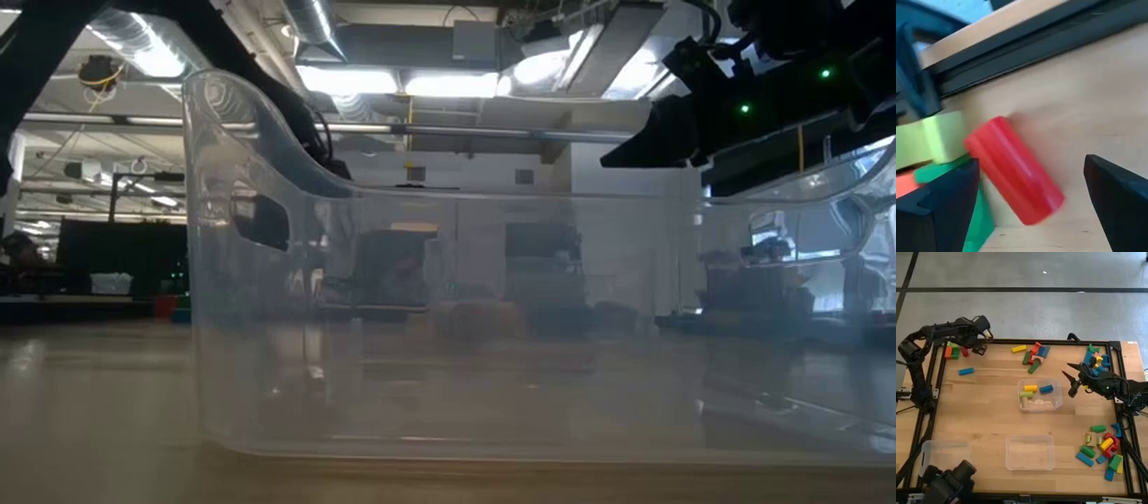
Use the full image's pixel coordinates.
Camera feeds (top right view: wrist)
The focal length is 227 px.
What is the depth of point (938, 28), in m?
0.158
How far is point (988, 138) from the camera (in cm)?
12.8
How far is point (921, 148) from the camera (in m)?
0.156
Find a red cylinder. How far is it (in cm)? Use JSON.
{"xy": [1015, 181], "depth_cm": 12.5}
